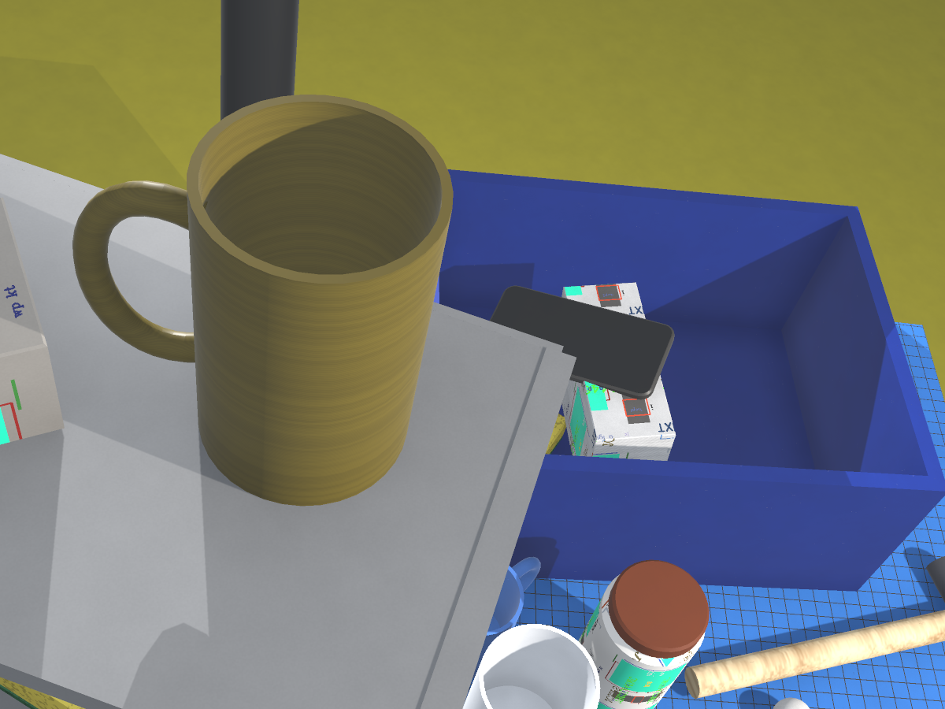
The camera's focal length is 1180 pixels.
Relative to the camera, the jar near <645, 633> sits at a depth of 827 mm.
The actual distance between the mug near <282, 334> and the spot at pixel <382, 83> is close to 2531 mm.
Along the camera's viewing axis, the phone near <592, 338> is 976 mm out.
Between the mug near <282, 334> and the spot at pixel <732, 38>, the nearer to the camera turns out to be the mug near <282, 334>.
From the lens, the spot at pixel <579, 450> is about 994 mm away.
